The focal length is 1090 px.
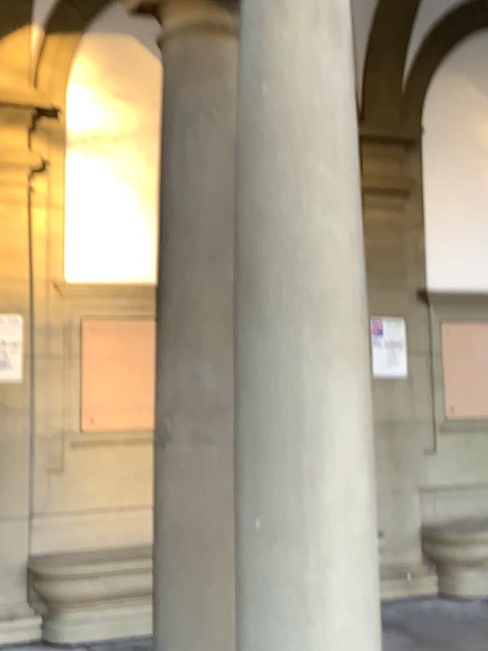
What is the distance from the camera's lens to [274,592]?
311 cm

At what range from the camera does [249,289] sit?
3.17 m

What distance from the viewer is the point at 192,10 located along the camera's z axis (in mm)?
3745

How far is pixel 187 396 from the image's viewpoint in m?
3.70

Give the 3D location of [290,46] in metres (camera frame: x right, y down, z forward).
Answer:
(0.14, -0.82, 3.15)

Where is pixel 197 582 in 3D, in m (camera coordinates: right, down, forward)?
(-0.15, 0.84, 3.68)

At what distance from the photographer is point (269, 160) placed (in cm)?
313

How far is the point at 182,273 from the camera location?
374 centimetres

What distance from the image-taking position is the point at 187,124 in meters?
3.75

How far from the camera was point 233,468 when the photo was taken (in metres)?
3.41

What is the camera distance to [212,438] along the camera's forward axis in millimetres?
3644
